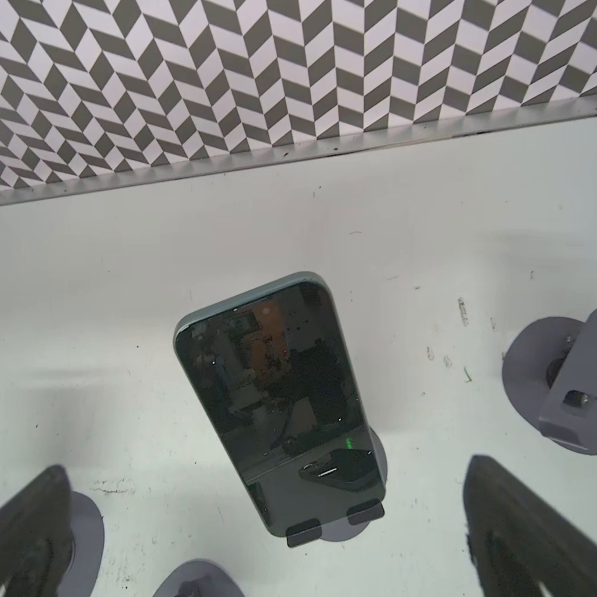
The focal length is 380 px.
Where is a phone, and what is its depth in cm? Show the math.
Location: (279, 403)
Edges: (222, 443), (358, 391)
Apparent span = sqrt((358 - 222)^2 + (443 - 391)^2) = 146 px
Physical span: about 6.7 cm
Distance = focal length * physical span / apparent span = 380 * 6.7 / 146 = 17.4 cm
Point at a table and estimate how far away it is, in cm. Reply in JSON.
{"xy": [21, 325], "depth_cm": 39.8}
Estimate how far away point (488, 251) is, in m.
0.32
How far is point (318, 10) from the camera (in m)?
0.29
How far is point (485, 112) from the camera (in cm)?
36.6
